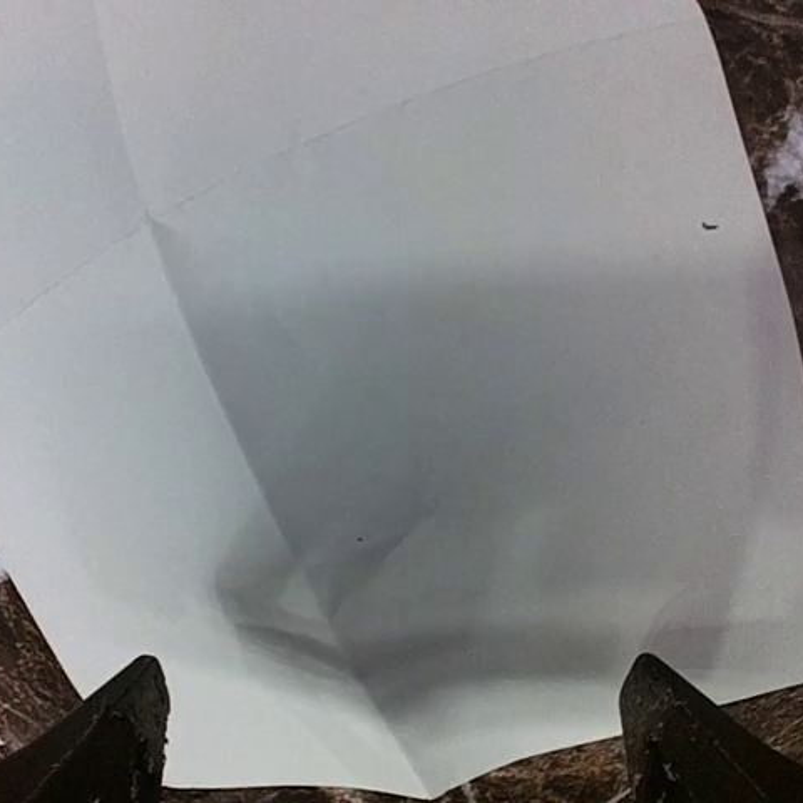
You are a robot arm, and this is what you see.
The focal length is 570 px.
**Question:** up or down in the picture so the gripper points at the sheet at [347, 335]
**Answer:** up

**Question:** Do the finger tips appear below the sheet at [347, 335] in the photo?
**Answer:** yes

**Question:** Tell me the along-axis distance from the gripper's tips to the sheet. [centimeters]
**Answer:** 2.8 centimetres

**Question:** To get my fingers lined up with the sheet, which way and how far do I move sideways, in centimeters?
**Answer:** left: 0.8 centimetres

